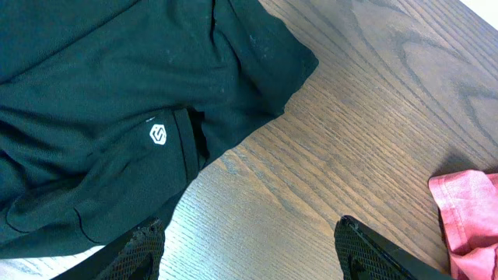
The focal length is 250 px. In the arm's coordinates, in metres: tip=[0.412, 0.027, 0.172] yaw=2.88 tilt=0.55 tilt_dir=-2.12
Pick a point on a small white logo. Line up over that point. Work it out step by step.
Small white logo: pixel (158, 131)
Spot straight below the gripper: (221, 183)
Error right in the image ~ -0.061 m
Error up in the image ~ 0.051 m
Image right, in the arm's axes = (cos(yaw), sin(yaw)) = (cos(2.88), sin(2.88)) = (-0.966, 0.259)
Image up, in the arm's axes = (-sin(yaw), cos(yaw)) = (-0.259, -0.966)
Move = error right * image right + error up * image up = -0.061 * (-0.966, 0.259) + 0.051 * (-0.259, -0.966) = (0.046, -0.065) m
Goal = tip + move = (0.412, 0.027) + (0.046, -0.065) = (0.458, -0.038) m
Distance to move = sqrt(0.046**2 + (-0.065)**2) = 0.080 m
Lined up already (within 0.02 m)? 0.080 >= 0.02, so no
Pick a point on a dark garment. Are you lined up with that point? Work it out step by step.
Dark garment: pixel (123, 67)
Spot straight below the gripper: (221, 183)
Error right in the image ~ -0.104 m
Error up in the image ~ 0.121 m
Image right, in the arm's axes = (cos(yaw), sin(yaw)) = (cos(2.88), sin(2.88)) = (-0.966, 0.259)
Image up, in the arm's axes = (-sin(yaw), cos(yaw)) = (-0.259, -0.966)
Move = error right * image right + error up * image up = -0.104 * (-0.966, 0.259) + 0.121 * (-0.259, -0.966) = (0.069, -0.144) m
Goal = tip + move = (0.412, 0.027) + (0.069, -0.144) = (0.481, -0.117) m
Distance to move = sqrt(0.069**2 + (-0.144)**2) = 0.160 m
Lined up (within 0.02 m)? 0.160 >= 0.02, so no
